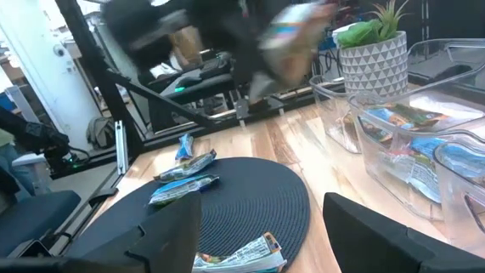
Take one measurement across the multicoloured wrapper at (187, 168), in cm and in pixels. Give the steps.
Physical span ~ 12.3 cm
Endpoints: (160, 181), (215, 156)
Apparent span = sqrt((215 - 160)**2 + (181 - 156)**2) = 60 px
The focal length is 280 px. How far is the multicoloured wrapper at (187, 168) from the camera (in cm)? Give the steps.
Distance from the camera = focal length * physical span / apparent span = 280 * 12.3 / 60 = 57.4 cm
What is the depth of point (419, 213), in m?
0.30
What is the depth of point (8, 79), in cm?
338.2
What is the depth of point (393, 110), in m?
0.48
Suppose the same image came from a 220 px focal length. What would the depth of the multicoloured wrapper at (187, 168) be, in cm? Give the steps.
Distance from the camera = focal length * physical span / apparent span = 220 * 12.3 / 60 = 45.1 cm
